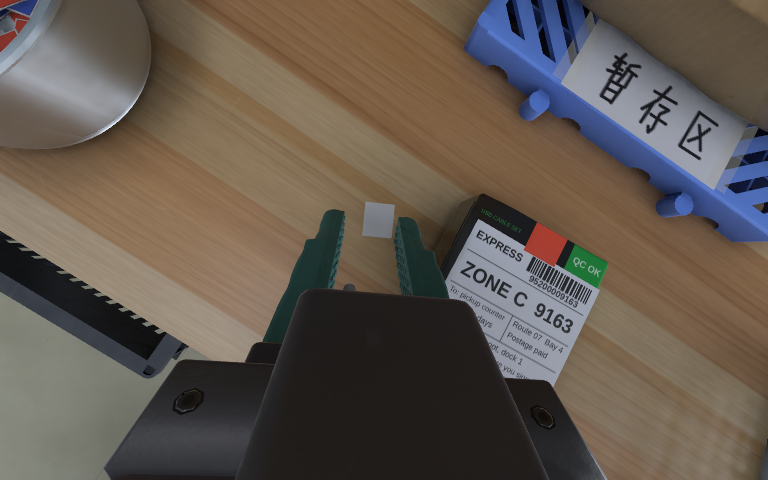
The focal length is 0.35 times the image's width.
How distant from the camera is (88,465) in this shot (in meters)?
0.866

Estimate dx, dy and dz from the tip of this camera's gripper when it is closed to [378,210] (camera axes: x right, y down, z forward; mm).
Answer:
(4, -15, 56)

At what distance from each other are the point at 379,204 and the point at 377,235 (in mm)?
24

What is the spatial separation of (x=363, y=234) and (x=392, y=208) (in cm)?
3.1

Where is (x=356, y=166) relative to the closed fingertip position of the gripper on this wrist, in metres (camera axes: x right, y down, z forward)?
(-0.013, -0.050, 0.056)

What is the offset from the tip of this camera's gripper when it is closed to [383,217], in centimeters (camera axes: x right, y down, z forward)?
(0.8, -1.0, 5.6)

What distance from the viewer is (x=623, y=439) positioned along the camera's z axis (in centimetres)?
23.6

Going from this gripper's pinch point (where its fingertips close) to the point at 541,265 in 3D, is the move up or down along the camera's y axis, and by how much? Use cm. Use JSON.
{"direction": "down", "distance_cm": 2.5}

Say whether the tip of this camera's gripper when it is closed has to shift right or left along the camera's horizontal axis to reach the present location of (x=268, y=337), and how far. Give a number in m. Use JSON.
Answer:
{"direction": "left", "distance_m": 0.023}

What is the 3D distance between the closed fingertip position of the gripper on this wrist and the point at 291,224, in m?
0.080

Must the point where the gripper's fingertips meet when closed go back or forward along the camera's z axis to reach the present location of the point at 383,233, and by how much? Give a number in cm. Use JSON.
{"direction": "forward", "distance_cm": 5.6}

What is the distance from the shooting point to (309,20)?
0.226m

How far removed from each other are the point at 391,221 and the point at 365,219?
20 mm

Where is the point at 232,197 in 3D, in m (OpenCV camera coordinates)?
(-0.114, -0.032, 0.215)

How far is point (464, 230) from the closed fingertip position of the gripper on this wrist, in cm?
6.4

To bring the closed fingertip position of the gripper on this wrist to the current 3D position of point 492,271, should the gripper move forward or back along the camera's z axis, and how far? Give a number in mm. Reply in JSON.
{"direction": "forward", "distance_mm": 19}

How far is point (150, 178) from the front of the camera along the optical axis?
210 mm

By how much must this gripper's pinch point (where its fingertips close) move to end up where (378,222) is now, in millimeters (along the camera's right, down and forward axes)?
(4, -6, 56)

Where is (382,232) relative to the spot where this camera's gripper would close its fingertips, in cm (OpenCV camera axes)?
(0.7, 0.2, 5.5)

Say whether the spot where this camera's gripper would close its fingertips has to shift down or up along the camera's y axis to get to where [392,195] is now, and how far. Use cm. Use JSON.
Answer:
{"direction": "up", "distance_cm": 2.7}
